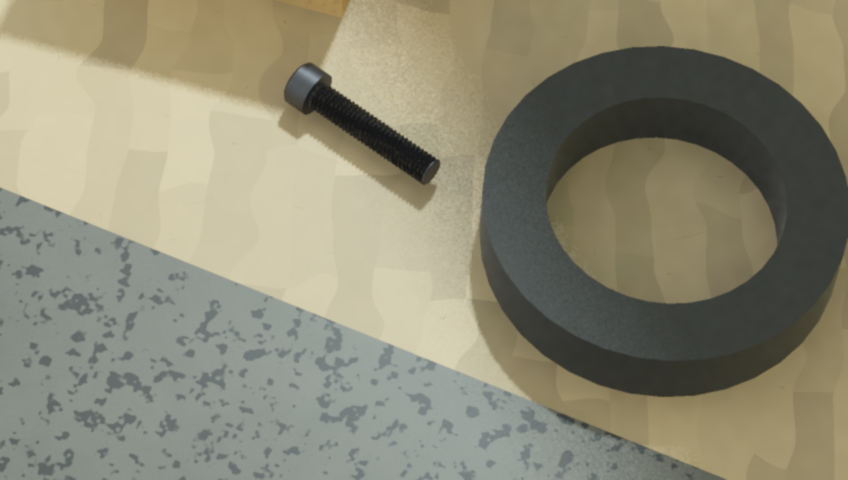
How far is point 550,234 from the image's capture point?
85.6 cm

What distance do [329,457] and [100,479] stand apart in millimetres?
70

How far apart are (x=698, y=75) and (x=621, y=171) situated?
0.040 m

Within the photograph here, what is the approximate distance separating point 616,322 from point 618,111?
8.0 cm

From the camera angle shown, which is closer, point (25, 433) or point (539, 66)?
point (25, 433)

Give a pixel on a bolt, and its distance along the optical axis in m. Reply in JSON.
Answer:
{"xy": [357, 122], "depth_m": 0.890}

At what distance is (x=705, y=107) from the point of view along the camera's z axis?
2.897ft

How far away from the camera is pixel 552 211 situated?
88.8cm

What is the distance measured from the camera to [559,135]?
0.875 m

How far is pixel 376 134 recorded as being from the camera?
0.888 m

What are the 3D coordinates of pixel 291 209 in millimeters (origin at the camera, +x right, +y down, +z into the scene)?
(-43, -10, 887)

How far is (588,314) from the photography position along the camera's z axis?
84.2 centimetres

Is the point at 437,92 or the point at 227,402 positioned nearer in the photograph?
the point at 227,402

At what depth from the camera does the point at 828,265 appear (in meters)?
0.852

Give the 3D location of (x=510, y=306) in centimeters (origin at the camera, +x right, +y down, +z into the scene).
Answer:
(2.7, 2.1, 86.0)

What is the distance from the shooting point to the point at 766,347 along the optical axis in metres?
0.843

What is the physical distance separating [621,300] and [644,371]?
0.075 feet
